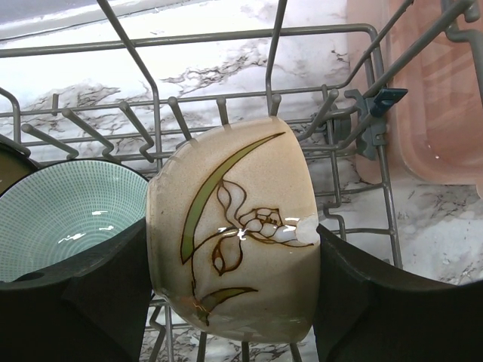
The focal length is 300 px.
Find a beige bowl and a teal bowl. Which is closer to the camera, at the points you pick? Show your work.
Beige bowl: pixel (232, 219), depth ≈ 10.7 cm
Teal bowl: pixel (74, 204), depth ≈ 20.3 cm
Comparison: 10.7 < 20.3
Closer: beige bowl
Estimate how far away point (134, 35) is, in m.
0.28
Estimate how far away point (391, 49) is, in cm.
16.6
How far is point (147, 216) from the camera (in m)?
0.11
